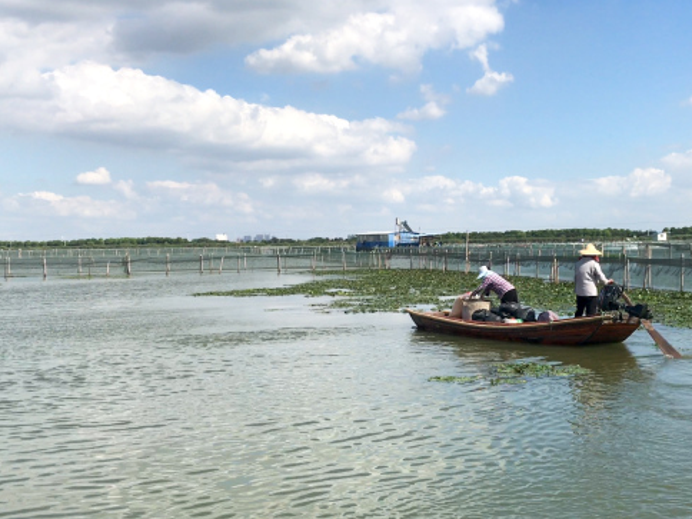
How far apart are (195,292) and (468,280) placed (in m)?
14.3

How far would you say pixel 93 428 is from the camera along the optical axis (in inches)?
397

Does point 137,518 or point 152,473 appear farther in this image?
point 152,473

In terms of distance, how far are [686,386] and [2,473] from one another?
944 cm

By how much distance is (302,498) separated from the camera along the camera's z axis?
7.00 m

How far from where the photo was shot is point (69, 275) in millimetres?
67783

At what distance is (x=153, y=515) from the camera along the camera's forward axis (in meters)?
6.74

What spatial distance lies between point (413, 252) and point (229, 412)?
51.9 metres

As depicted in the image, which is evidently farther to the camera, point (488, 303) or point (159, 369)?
point (488, 303)

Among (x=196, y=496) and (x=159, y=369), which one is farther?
(x=159, y=369)

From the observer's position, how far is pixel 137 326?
23073 millimetres

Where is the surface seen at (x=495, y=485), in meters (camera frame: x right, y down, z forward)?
(1.43, 2.17, 7.11)

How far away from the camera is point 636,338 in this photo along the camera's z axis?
16.9 metres

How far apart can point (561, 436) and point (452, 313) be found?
10167mm

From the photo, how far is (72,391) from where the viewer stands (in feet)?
42.1

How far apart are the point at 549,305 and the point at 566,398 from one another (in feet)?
47.2

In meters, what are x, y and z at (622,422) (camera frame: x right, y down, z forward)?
(3.53, 2.08, 9.36)

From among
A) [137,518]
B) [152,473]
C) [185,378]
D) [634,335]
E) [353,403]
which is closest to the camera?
[137,518]

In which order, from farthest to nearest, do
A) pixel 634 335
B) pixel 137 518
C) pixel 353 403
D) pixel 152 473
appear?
pixel 634 335, pixel 353 403, pixel 152 473, pixel 137 518

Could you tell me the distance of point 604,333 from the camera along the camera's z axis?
15.3m

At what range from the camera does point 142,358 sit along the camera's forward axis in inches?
646

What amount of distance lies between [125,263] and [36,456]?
58265mm

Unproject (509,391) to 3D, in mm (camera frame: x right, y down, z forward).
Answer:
(2542, 2045, 11499)
